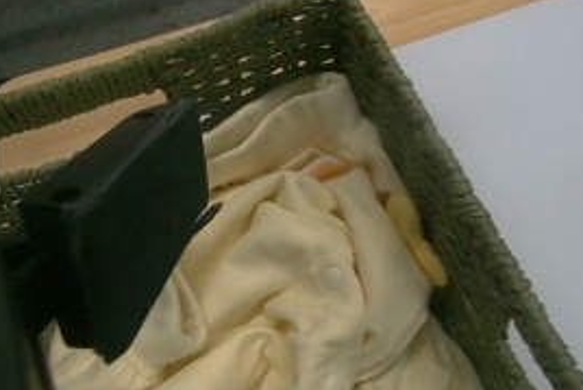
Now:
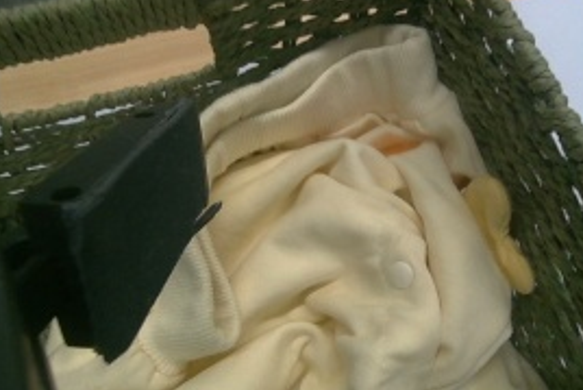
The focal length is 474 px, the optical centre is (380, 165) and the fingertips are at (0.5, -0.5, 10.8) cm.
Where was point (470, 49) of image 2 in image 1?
[376, 90]
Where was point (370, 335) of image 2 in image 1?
[309, 328]
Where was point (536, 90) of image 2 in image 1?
[413, 122]
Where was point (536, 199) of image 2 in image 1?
[434, 206]
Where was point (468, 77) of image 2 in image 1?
[378, 112]
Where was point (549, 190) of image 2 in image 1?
[438, 198]
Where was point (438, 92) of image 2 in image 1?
[361, 125]
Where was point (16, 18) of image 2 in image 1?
[8, 100]
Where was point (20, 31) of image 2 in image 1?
[12, 110]
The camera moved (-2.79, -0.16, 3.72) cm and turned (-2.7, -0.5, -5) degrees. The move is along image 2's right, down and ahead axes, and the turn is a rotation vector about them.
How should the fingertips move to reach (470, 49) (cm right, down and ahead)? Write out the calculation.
Same point in image 1: (376, 90)
Lens distortion: small
With the camera's turn undone = (376, 90) rotated by (2.7, 0.5, 5) degrees = (388, 67)
Parallax in x = 388 - 470 = -82 px
Pixels from centre = 388 - 380 = 8 px
Depth = (focal length · move right - pixels from centre · move ahead) / parallax = (474 · (-2.79) - 8 · 3.72) / (-82) = (-1322.46 - 29.76) / (-82) = -1352.22 / (-82) = 16.5 cm
Right of the camera = (x - centre x) · depth / focal length = (470 - 380) · 16.5 / 474 = 3.1 cm
Down from the camera = (y - centre y) · depth / focal length = (49 - 165) · 16.5 / 474 = -4.0 cm
Offset = (right, down, depth) - fingertips = (3.1, -4.0, 16.5) - (0.5, -0.5, 10.8) = (2.6, -3.5, 5.7) cm
If I closed now, would that point be between the fingertips? no
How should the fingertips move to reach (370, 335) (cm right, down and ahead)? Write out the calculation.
Same point in image 1: (309, 328)
Lens distortion: small
With the camera's turn undone = (309, 328) rotated by (2.7, 0.5, 5) degrees = (301, 297)
Parallax in x = 301 - 370 = -69 px
Pixels from centre = 301 - 380 = -79 px
Depth = (focal length · move right - pixels from centre · move ahead) / parallax = (474 · (-2.79) - (-79) · 3.72) / (-69) = (-1322.46 - (-293.88)) / (-69) = -1028.58 / (-69) = 14.9 cm
Right of the camera = (x - centre x) · depth / focal length = (370 - 380) · 14.9 / 474 = -0.3 cm
Down from the camera = (y - centre y) · depth / focal length = (335 - 165) · 14.9 / 474 = 5.3 cm
Offset = (right, down, depth) - fingertips = (-0.3, 5.3, 14.9) - (0.5, -0.5, 10.8) = (-0.8, 5.8, 4.1) cm
If I closed now, would that point be between the fingertips? no
